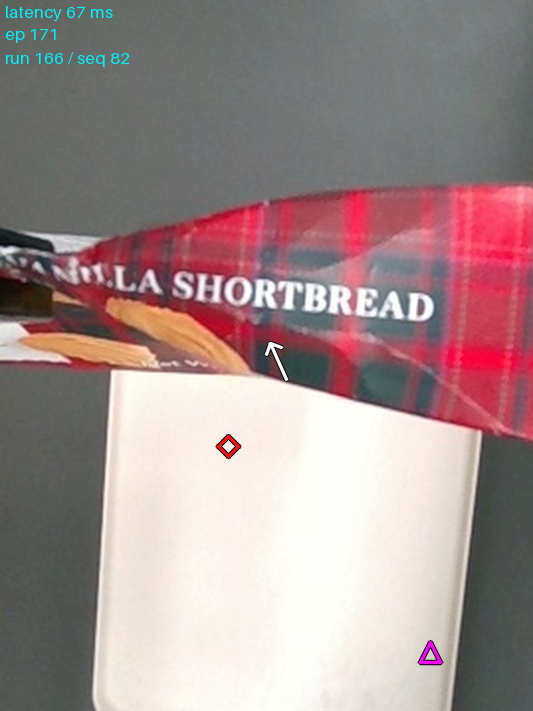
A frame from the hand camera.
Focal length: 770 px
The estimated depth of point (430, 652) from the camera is 56.6 cm.
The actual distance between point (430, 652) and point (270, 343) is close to 51.1 cm.
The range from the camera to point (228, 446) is 56.4 cm.
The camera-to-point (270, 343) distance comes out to 11.9 cm.
